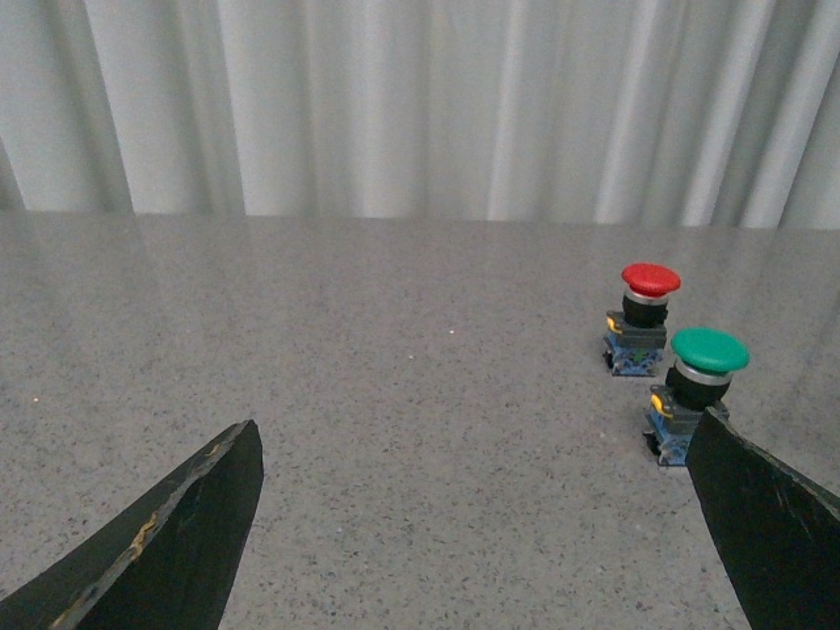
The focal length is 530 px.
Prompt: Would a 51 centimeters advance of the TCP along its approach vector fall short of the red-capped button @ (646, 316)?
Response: No.

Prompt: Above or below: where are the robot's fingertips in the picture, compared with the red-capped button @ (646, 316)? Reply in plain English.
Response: In the picture, the robot's fingertips are below the red-capped button @ (646, 316).

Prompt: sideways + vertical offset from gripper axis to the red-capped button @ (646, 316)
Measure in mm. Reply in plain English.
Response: To line the gripper up with the red-capped button @ (646, 316) in its own frame, it should move 147 millimeters right and 106 millimeters down.

